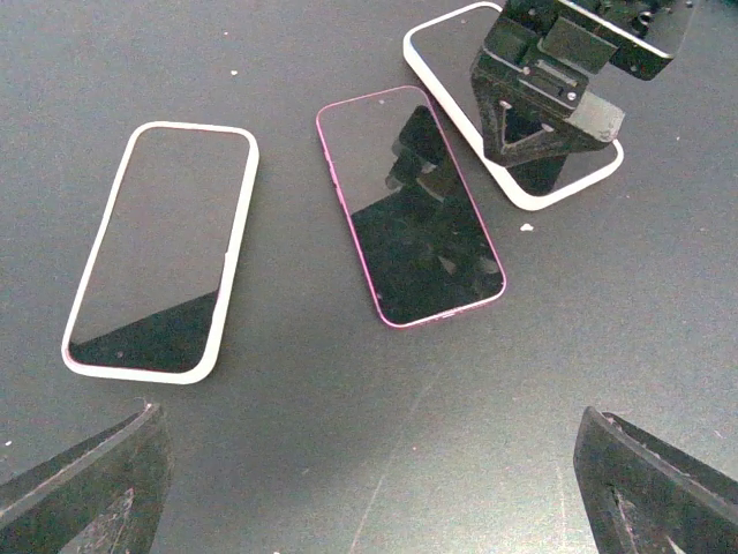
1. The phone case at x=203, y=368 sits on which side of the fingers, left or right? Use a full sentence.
To line up with the phone case at x=203, y=368, the gripper must shift left.
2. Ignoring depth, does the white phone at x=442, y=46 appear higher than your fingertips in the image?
Yes.
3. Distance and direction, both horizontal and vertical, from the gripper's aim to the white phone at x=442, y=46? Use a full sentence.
To point right at the white phone at x=442, y=46, I need to shift 4.4 cm right and 8.2 cm up.
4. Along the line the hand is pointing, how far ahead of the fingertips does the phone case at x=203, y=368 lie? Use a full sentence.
The axial distance from the jaws to the phone case at x=203, y=368 is 10.7 cm.
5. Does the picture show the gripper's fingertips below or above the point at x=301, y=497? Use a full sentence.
In the picture, the gripper's fingertips are above the point at x=301, y=497.
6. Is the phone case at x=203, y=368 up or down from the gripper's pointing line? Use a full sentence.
To aim directly at the phone case at x=203, y=368, the end effector must shift, in its own frame, down.
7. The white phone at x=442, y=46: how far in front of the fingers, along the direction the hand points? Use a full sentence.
To be level with the white phone at x=442, y=46, the gripper must still advance 27.1 cm.
